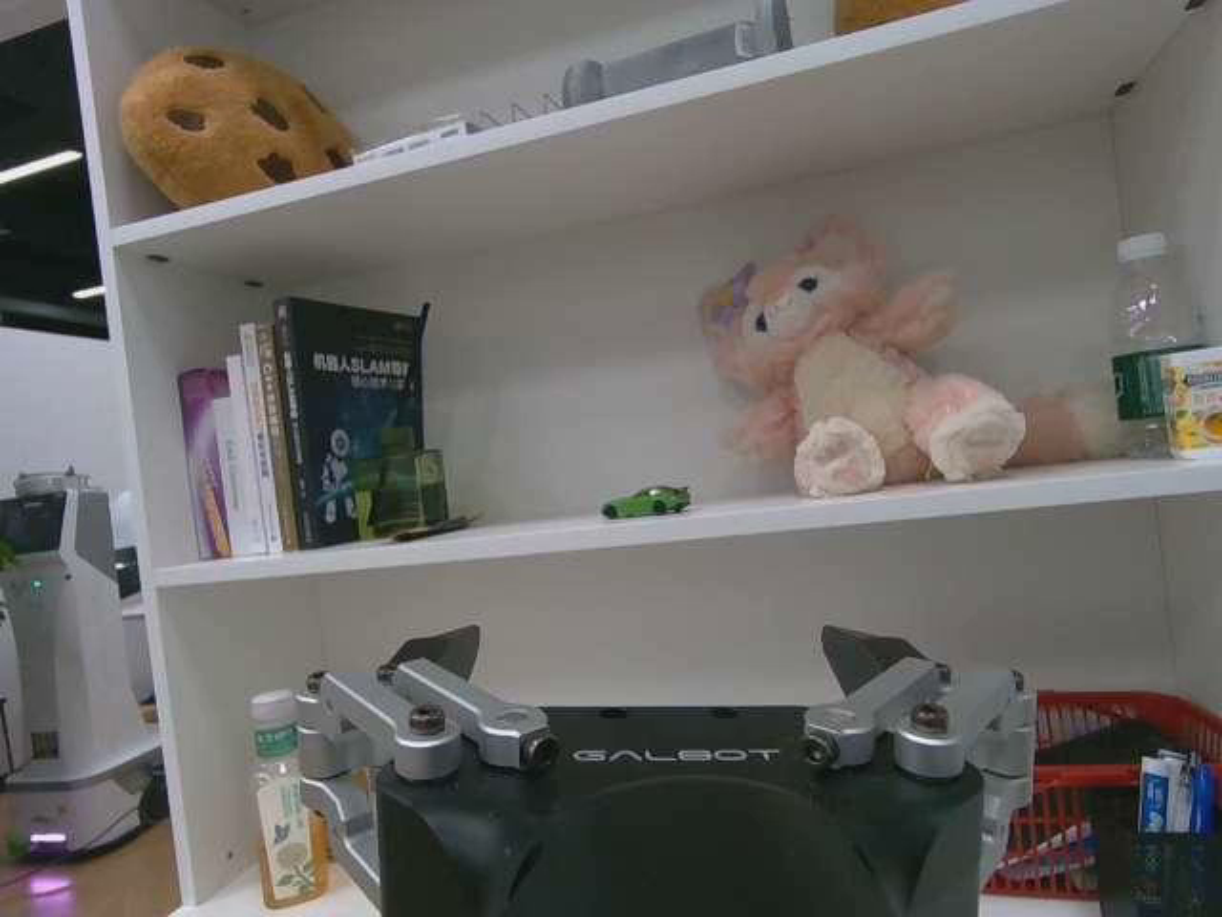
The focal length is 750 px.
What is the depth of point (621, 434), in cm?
85.7
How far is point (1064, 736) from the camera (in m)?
0.730
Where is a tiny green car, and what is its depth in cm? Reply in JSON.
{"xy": [655, 501], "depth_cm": 65.0}
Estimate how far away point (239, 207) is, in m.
0.708
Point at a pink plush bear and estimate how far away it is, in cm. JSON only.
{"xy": [808, 333], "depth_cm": 69.6}
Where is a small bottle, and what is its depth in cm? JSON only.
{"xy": [1156, 316], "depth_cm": 58.5}
